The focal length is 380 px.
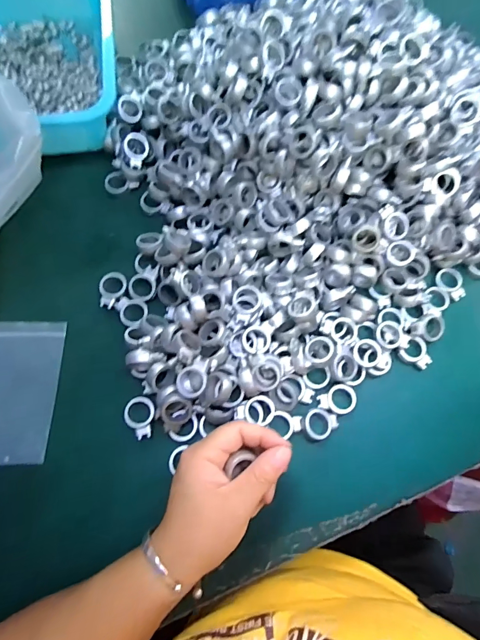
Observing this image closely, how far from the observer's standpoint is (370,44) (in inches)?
13.73

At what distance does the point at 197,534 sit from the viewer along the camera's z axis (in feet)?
0.837

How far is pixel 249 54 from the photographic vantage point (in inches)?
14.32

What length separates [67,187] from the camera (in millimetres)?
435

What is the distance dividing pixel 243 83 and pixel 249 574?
17.02 inches

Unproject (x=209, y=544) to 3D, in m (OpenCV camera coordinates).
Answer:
(-0.019, 0.148, 0.254)

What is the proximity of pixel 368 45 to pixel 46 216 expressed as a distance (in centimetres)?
36.7

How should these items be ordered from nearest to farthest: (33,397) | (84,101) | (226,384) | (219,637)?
(219,637) < (226,384) < (33,397) < (84,101)

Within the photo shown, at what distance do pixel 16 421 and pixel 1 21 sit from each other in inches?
18.89

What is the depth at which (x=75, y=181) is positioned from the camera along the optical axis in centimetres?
43.9

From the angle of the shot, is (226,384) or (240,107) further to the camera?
(240,107)

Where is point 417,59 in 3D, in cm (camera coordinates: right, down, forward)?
(16.6, -24.3, 34.2)

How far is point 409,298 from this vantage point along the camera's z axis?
0.362m

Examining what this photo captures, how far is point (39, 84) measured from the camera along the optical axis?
1.433 feet

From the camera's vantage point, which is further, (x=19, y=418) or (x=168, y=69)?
(x=168, y=69)

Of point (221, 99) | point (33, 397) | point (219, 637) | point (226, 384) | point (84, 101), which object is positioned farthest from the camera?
point (84, 101)

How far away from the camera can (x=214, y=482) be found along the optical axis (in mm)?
264

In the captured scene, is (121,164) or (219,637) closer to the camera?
(219,637)

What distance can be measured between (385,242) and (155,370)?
0.242 m

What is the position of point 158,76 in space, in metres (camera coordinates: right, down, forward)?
(-0.089, -0.269, 0.421)

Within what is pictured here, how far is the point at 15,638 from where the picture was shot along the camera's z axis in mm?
259

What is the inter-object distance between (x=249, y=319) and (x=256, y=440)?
0.106 m

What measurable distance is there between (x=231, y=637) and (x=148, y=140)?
437 millimetres
